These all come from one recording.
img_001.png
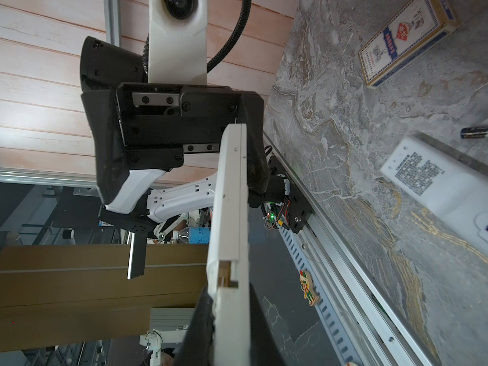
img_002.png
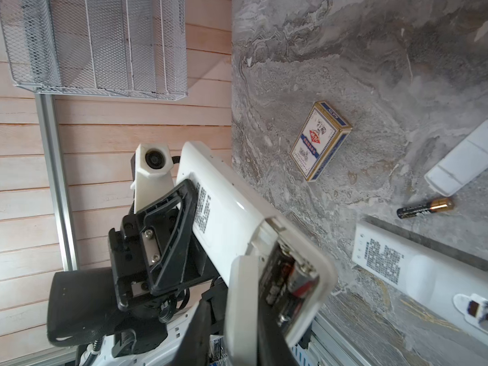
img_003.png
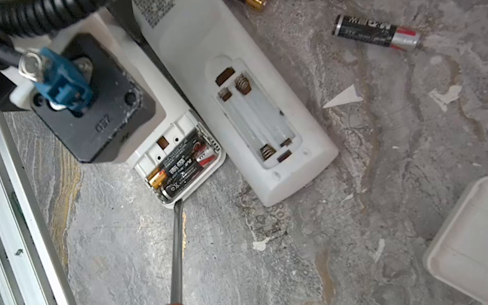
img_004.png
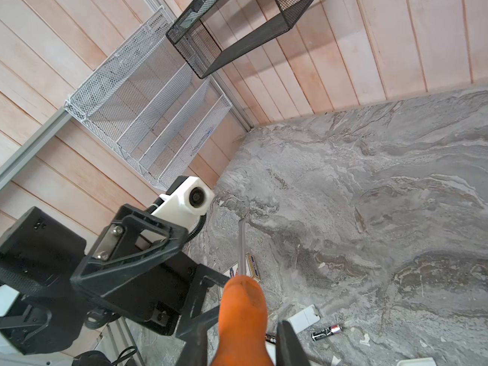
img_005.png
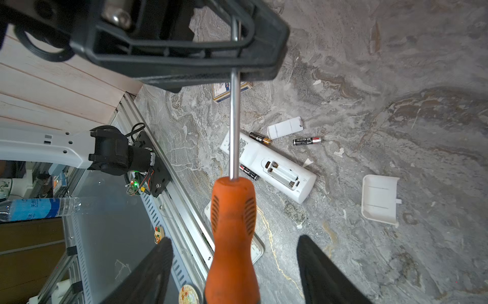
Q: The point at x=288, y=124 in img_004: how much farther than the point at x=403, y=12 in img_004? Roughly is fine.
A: The point at x=288, y=124 in img_004 is farther by 309 mm.
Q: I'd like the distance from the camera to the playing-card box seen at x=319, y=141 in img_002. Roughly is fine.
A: I'd estimate 313 mm.
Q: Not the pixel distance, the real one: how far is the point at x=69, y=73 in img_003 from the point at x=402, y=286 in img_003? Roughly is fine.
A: Around 199 mm.
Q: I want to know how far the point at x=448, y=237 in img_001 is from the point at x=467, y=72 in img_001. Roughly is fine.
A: About 156 mm.
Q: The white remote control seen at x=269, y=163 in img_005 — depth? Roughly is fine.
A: That's 290 mm.
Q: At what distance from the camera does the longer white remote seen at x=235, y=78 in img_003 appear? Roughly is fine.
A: About 210 mm from the camera.
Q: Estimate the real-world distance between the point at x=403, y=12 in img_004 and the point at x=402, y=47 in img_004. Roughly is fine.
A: That's roughly 58 mm.
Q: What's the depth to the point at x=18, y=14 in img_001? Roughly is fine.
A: The point at x=18, y=14 in img_001 sits about 412 mm away.
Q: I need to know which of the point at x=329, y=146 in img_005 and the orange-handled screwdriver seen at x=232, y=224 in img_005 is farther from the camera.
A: I'd go with the point at x=329, y=146 in img_005.
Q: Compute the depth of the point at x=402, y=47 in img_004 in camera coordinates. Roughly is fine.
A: The camera is 501 mm from the point at x=402, y=47 in img_004.
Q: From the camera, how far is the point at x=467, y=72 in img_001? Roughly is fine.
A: Approximately 225 mm.
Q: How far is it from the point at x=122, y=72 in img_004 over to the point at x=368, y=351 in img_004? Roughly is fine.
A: About 740 mm, straight-line.
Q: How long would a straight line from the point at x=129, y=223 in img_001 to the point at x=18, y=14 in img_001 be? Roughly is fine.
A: Roughly 519 mm in a straight line.
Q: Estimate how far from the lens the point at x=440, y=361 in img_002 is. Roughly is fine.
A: Depth: 224 mm.
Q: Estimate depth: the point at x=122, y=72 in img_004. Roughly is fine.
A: It's about 649 mm away.
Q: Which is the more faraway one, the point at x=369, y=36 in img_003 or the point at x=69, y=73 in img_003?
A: My answer is the point at x=369, y=36 in img_003.
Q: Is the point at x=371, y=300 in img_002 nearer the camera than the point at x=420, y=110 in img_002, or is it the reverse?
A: The point at x=420, y=110 in img_002 is closer to the camera.
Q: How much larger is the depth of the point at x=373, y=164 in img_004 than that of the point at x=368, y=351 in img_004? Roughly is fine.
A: The point at x=373, y=164 in img_004 is 176 mm farther back.
